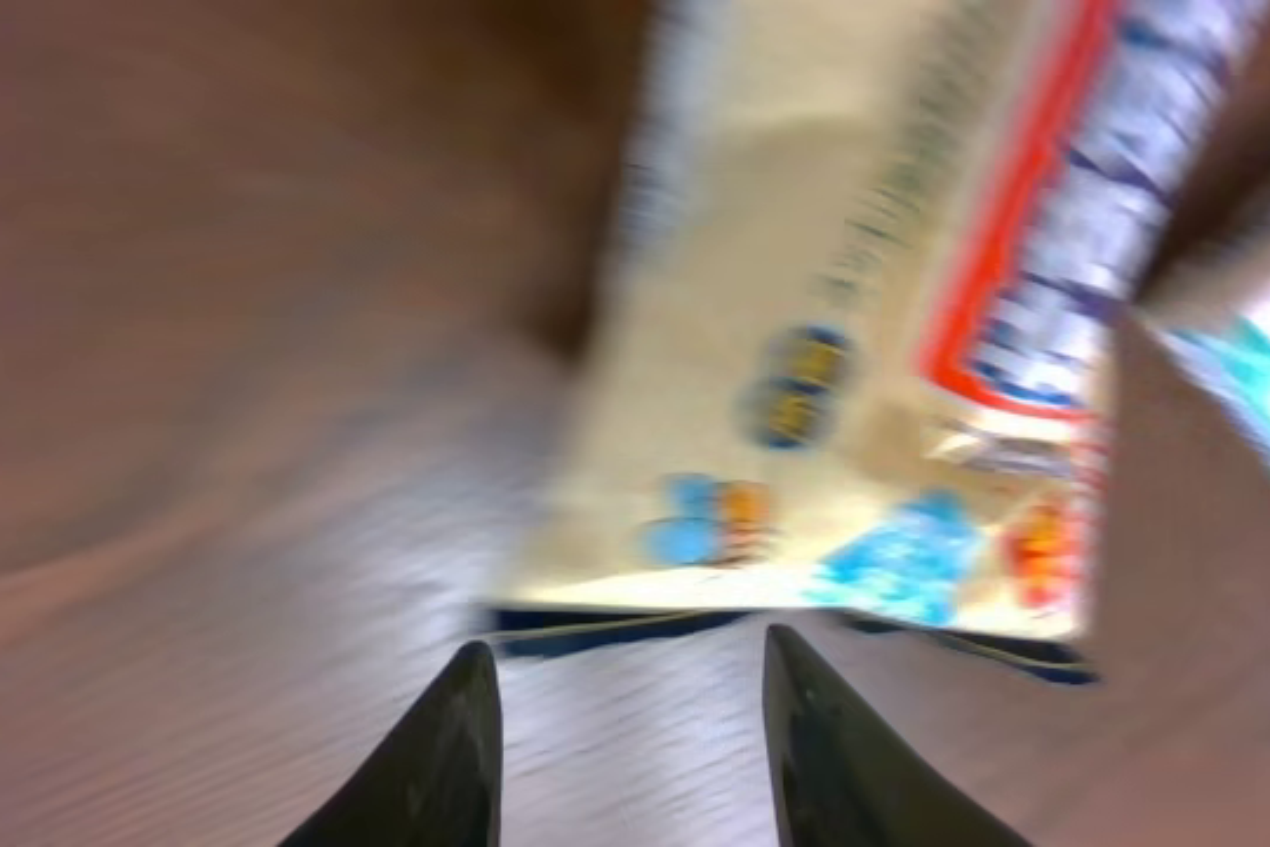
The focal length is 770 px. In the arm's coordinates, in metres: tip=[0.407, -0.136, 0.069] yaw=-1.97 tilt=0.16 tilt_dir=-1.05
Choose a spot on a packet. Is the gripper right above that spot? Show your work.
Packet: pixel (1259, 309)
Going straight down, the gripper lands at: (592, 579)
Gap right in the picture: about 0.128 m
Gap up in the picture: about 0.040 m
Picture right, in the arm's axes = (cos(yaw), sin(yaw)) = (cos(-1.97), sin(-1.97)) = (-0.389, -0.921)
Picture up, in the arm's axes = (-sin(yaw), cos(yaw)) = (0.921, -0.389)
Move = gap right * picture right + gap up * picture up = 0.128 * (-0.389, -0.921) + 0.040 * (0.921, -0.389) = (-0.013, -0.133) m
Goal = tip + move = (0.407, -0.136) + (-0.013, -0.133) = (0.394, -0.269) m
Length of the move = sqrt((-0.013)^2 + (-0.133)^2) = 0.134 m
Lined up (within 0.02 m)? 0.134 >= 0.02, so no
